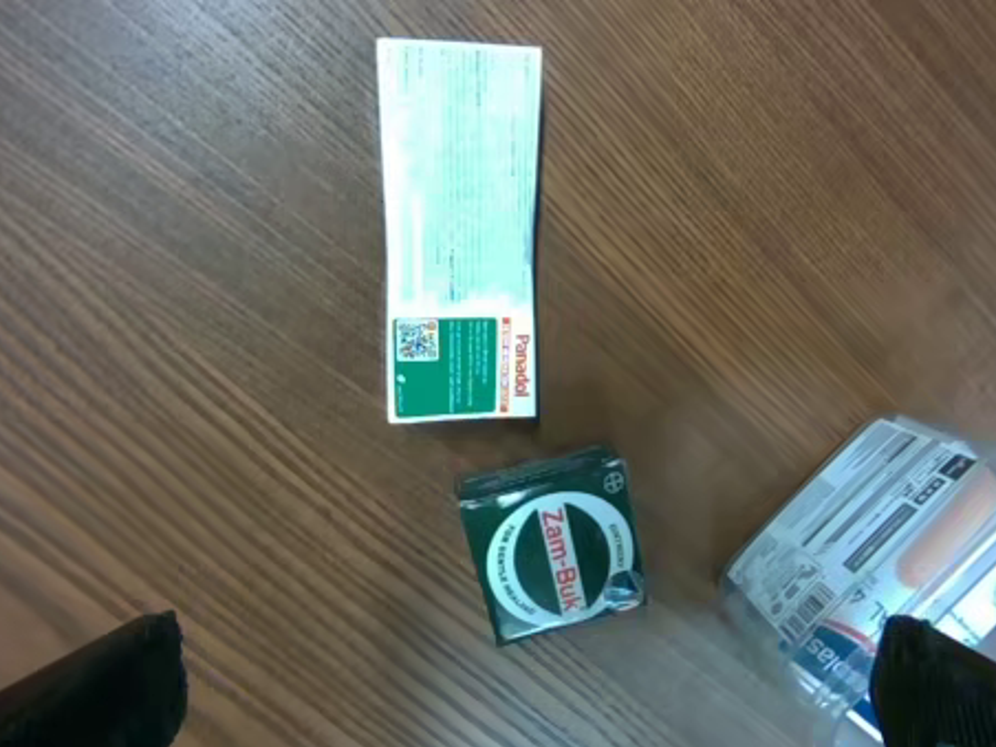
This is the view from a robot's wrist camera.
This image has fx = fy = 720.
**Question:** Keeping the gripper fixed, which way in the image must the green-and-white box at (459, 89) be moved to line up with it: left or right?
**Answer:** right

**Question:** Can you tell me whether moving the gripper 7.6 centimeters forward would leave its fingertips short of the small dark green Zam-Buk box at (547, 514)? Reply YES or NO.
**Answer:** YES

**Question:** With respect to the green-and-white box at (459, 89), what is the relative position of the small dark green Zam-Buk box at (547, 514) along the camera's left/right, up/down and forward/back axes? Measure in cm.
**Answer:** right 3 centimeters; down 14 centimeters; forward 4 centimeters

